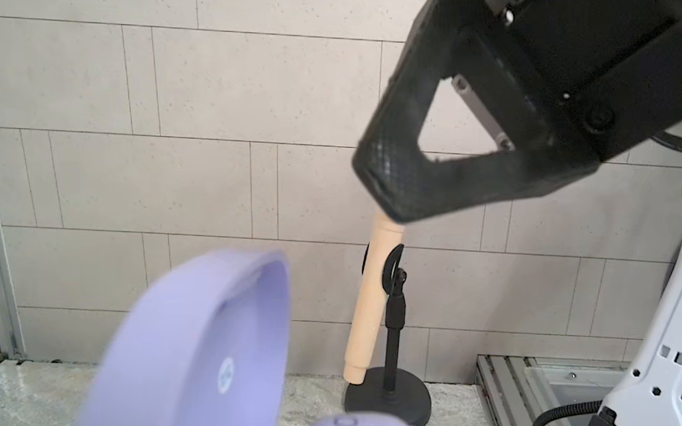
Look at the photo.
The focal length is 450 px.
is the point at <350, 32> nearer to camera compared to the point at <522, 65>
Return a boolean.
False
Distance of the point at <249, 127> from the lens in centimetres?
Roughly 61.5 cm from the viewpoint.
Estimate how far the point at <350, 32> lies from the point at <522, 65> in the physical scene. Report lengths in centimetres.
47.9 cm
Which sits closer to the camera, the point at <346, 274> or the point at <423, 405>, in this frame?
That's the point at <423, 405>.
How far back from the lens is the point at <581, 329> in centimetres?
67.0 cm, roughly.
